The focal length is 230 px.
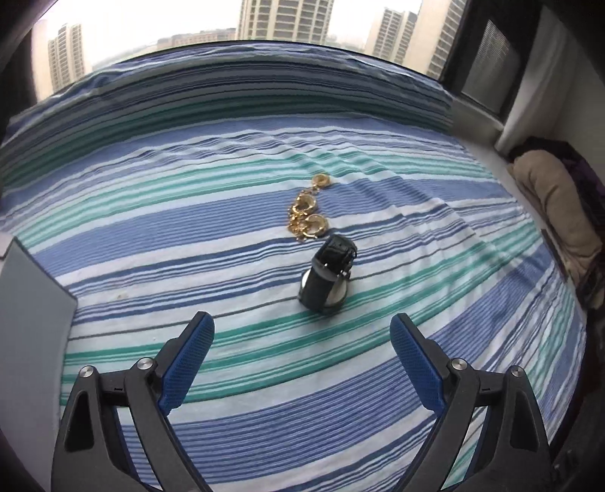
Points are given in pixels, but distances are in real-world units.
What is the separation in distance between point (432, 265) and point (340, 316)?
128 mm

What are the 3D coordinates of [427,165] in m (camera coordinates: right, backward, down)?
(0.237, -0.368, -0.158)

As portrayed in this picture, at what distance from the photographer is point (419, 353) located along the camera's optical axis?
0.080 m

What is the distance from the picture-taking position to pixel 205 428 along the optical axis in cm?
11.8

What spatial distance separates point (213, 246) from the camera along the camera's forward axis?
0.673 feet

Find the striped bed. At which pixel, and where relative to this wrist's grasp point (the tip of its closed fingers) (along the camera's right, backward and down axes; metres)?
(189,246), offset (-0.103, -0.070, -0.038)

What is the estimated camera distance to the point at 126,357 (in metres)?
0.132

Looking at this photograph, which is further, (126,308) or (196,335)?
(126,308)

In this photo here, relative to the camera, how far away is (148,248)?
19.1cm

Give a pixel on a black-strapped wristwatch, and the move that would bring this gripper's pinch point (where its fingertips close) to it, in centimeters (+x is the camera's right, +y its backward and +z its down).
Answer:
(326, 276), offset (1.8, -2.5, -1.7)

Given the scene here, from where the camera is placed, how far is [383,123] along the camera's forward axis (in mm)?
437

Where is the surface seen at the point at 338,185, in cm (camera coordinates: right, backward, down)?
(4.8, -27.9, -8.0)

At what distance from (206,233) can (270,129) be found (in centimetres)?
22.8

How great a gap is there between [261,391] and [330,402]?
5.1cm

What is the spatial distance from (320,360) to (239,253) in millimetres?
115

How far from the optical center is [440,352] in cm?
7.6

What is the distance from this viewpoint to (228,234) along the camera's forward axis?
0.215 meters

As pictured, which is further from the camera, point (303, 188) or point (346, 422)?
point (303, 188)

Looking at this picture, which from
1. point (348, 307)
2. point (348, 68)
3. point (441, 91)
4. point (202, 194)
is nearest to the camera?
point (348, 307)
